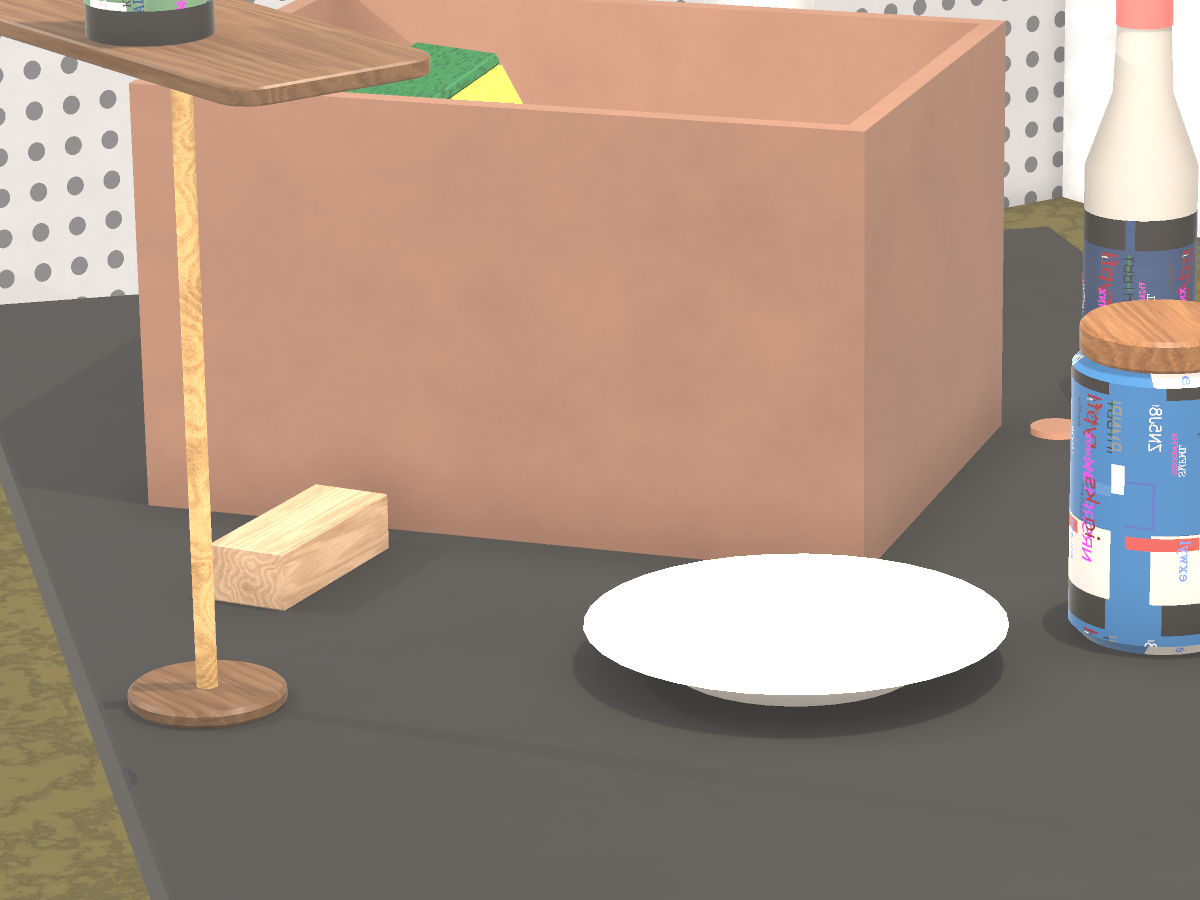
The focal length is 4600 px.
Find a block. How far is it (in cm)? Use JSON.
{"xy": [299, 547], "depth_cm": 219.1}
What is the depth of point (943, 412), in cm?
234.0
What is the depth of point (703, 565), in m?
2.182
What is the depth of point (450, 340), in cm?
226.2
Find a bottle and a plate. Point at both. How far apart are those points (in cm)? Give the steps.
Bottle: pixel (1140, 173), depth ≈ 240.2 cm
Plate: pixel (796, 627), depth ≈ 214.1 cm
Gap in the image plane ≈ 29.7 cm
Depth gap = 240.2 − 214.1 = 26.1 cm
Distance = √(gap in the image plane² + depth gap²) = √(29.7² + 26.1²) = 39.5 cm
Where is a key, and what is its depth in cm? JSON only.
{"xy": [1052, 429], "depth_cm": 243.6}
